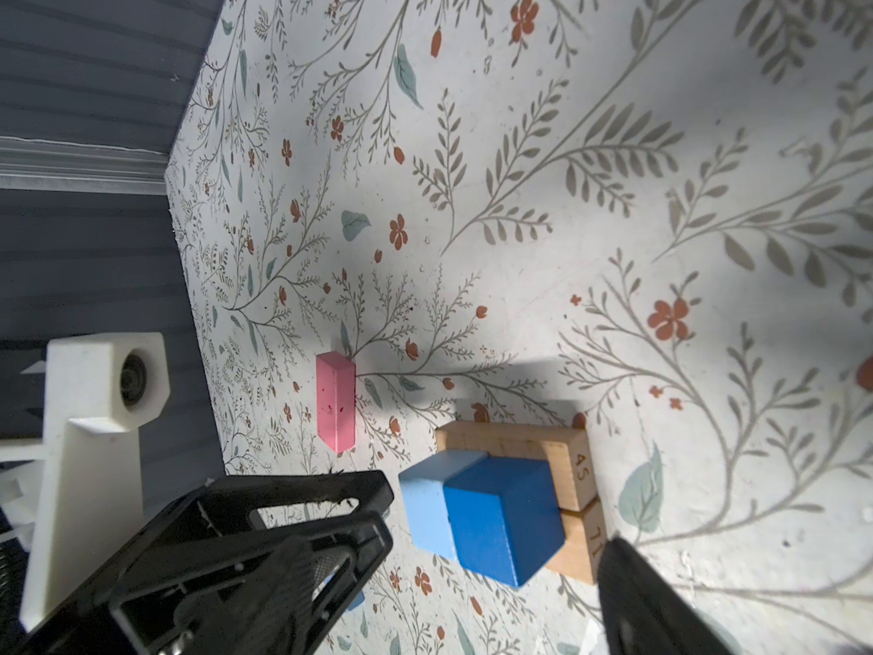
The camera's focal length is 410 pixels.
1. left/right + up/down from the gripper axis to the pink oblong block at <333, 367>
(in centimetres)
7.9 left, 5.8 down
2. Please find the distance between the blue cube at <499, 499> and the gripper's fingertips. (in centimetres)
4.4
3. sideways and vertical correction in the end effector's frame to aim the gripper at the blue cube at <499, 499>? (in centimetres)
1.5 right, 2.1 down
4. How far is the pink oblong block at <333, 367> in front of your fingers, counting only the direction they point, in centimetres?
17.1
